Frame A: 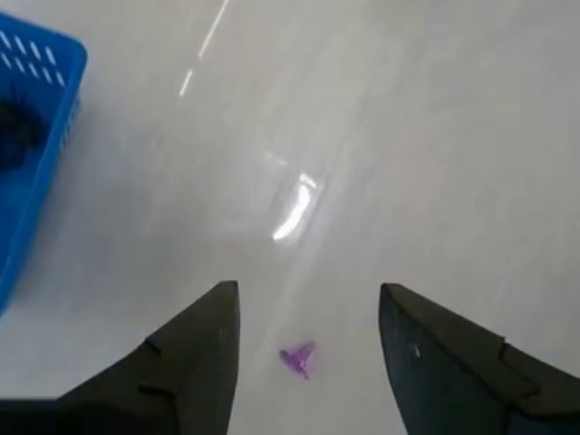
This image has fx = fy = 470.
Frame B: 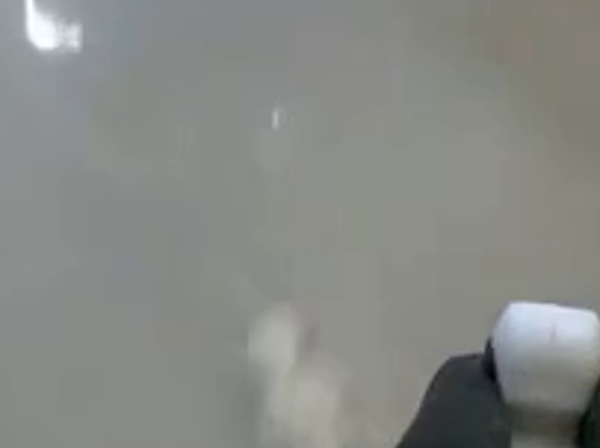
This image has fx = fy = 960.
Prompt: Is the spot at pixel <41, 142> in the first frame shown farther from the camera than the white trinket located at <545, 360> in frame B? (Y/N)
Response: Y

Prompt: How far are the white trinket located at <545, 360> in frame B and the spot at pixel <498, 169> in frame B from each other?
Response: 128 mm

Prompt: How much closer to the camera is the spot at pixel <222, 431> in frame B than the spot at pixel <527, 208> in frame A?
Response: 86 mm

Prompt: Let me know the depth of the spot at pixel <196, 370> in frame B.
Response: 238 mm

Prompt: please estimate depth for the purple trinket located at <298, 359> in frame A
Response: 283 mm

